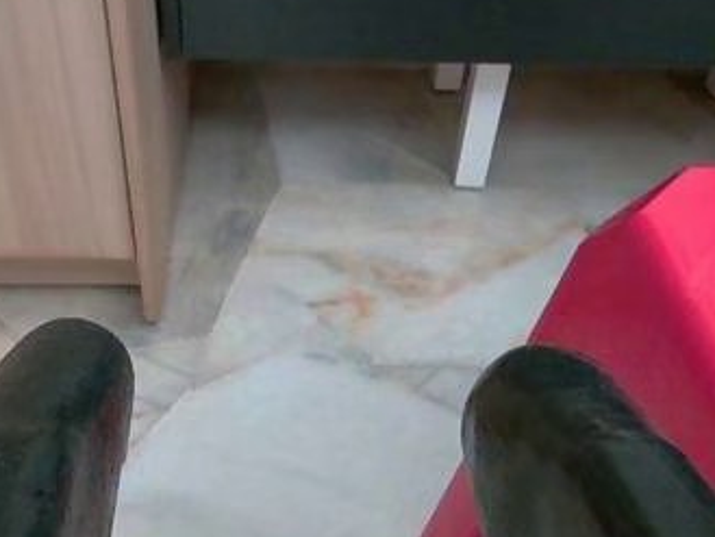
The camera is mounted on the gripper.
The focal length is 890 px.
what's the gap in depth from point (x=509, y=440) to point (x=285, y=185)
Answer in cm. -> 102.6 cm behind.
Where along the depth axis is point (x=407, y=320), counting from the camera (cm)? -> The depth is 95.8 cm.
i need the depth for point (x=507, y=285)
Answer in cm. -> 101.4 cm.
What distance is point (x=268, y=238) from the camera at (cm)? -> Roughly 104.0 cm from the viewpoint.
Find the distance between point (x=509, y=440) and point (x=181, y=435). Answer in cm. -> Looks like 74.9 cm.
